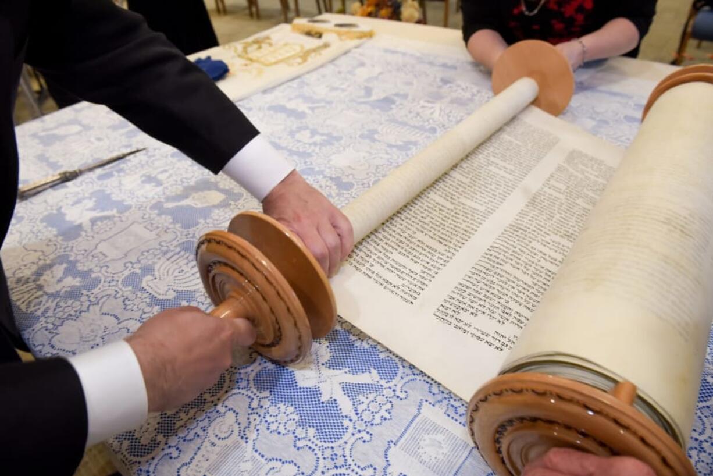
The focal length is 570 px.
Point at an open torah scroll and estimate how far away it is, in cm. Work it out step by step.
Pixel: (477, 249)
Edges: (387, 346), (586, 132)
Span in pixels = √((586 − 387)² + (346 − 132)²) = 292 px
Physical span ≈ 43.5 cm
Distance = focal length × physical span ÷ span in pixels = 570 × 43.5 ÷ 292 = 84.9 cm
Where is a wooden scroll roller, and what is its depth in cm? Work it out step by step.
Pixel: (290, 269)
Edges: (216, 315), (564, 57)
Span in pixels = √((564 − 216)² + (315 − 57)²) = 433 px
Physical span ≈ 50.9 cm
Distance = focal length × physical span ÷ span in pixels = 570 × 50.9 ÷ 433 = 67.0 cm
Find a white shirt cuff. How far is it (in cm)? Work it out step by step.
Pixel: (112, 390)
Edges: (107, 344), (116, 433)
Span in pixels = √((116 − 107)² + (433 − 344)²) = 89 px
Physical span ≈ 8.4 cm
Distance = focal length × physical span ÷ span in pixels = 570 × 8.4 ÷ 89 = 53.8 cm
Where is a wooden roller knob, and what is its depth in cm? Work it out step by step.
Pixel: (267, 284)
Edges: (221, 232), (312, 339)
Span in pixels = √((312 − 221)² + (339 − 232)²) = 140 px
Physical span ≈ 15.9 cm
Distance = focal length × physical span ÷ span in pixels = 570 × 15.9 ÷ 140 = 64.7 cm
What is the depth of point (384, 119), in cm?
125.8
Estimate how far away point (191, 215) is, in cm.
98.7
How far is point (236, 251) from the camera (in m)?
0.624
